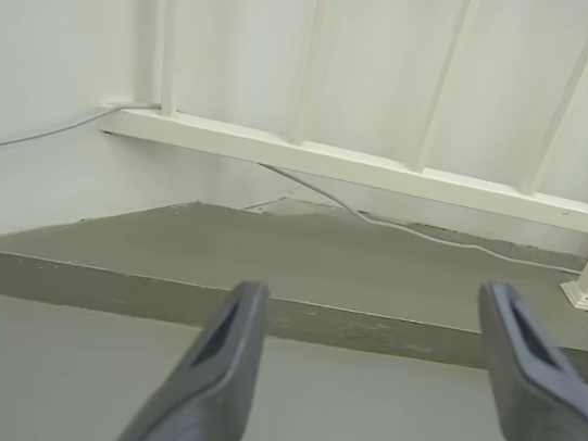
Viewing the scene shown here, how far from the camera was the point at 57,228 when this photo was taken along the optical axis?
2.812 feet

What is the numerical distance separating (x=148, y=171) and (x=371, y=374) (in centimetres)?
49.1

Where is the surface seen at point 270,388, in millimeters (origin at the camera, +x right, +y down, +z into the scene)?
(-33, 236, 737)

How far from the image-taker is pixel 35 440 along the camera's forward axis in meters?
0.621

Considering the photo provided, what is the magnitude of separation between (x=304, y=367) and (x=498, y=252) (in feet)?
1.686

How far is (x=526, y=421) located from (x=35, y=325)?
32.13 inches

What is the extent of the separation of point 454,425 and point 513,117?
0.613m

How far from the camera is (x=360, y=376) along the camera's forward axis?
2.581 ft

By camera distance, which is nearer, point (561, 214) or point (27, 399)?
point (27, 399)

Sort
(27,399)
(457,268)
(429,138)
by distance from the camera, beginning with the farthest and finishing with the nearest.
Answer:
(457,268)
(429,138)
(27,399)

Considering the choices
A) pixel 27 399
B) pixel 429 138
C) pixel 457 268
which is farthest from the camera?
pixel 457 268

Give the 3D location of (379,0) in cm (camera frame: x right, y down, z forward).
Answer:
(15.1, -38.2, 94.4)

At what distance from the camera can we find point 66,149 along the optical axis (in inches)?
31.76

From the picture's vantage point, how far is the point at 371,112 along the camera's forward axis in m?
1.044

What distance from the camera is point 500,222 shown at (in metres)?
1.109

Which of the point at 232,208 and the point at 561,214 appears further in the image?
the point at 232,208

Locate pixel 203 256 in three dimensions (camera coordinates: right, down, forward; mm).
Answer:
(-141, 58, 862)

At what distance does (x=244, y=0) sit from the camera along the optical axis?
869 mm

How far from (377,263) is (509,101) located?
1.349ft

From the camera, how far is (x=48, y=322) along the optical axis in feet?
2.581

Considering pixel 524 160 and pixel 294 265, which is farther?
pixel 524 160

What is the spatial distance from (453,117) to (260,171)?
15.30 inches

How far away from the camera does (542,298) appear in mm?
931
